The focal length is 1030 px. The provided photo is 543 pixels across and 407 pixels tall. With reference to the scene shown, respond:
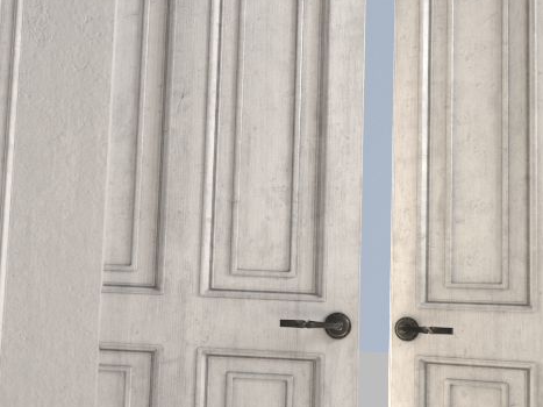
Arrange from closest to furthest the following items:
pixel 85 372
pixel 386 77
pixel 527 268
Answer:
1. pixel 85 372
2. pixel 527 268
3. pixel 386 77

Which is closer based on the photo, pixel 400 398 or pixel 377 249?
pixel 400 398

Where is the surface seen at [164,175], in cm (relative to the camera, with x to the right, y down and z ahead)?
(-33, -9, 321)

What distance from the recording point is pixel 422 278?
3506 millimetres

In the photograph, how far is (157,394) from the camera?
3.12m

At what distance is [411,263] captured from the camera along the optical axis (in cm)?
352

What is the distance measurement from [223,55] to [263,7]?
20cm

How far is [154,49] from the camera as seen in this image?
10.7 ft

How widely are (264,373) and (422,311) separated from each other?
64 cm

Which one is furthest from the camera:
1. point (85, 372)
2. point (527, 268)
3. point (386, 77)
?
point (386, 77)

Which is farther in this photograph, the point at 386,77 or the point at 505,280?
the point at 386,77

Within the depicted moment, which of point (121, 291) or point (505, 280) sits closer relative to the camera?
point (121, 291)

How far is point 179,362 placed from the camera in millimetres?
3139

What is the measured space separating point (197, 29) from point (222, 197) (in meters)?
0.54

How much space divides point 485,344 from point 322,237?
2.16ft

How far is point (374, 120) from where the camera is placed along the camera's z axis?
4359 centimetres

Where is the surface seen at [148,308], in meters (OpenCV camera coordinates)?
(-0.38, 0.32, 3.16)

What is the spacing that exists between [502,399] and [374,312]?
135 ft

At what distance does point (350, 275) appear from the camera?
3.15 metres

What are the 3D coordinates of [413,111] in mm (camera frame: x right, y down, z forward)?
(477, -315, 3578)

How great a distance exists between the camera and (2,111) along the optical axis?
323 centimetres

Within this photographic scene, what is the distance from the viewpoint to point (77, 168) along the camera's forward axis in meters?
3.20

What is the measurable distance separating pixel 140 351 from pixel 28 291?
15.6 inches
